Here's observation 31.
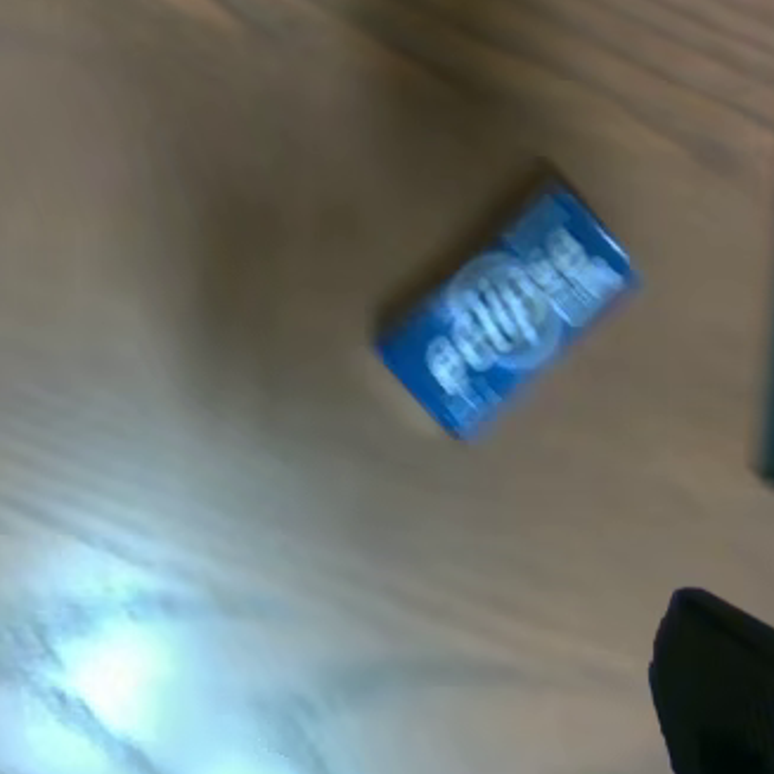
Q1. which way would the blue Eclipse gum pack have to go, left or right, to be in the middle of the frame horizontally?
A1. Left

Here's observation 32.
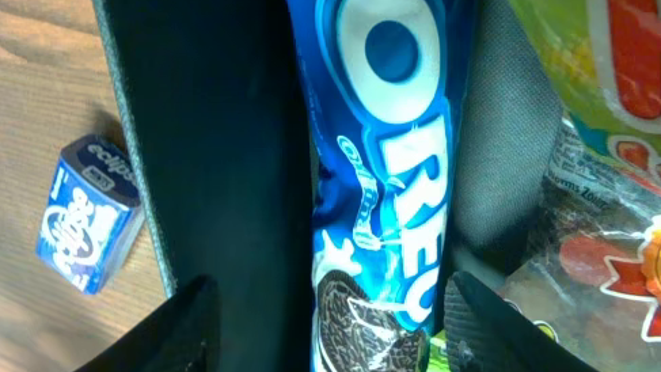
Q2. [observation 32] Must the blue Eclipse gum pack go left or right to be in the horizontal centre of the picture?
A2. Right

